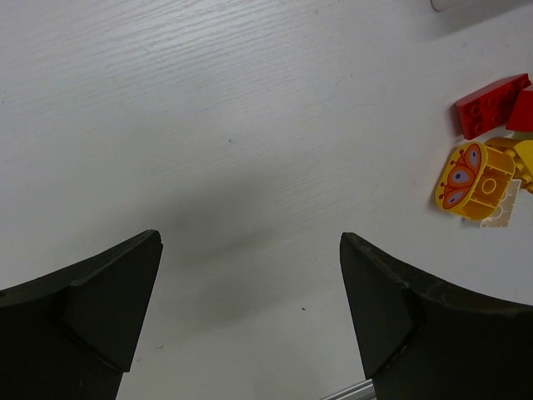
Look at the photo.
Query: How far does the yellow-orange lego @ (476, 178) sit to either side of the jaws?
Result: It comes to 0.180 metres to the right.
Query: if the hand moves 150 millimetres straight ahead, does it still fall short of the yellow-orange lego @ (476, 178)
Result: No.
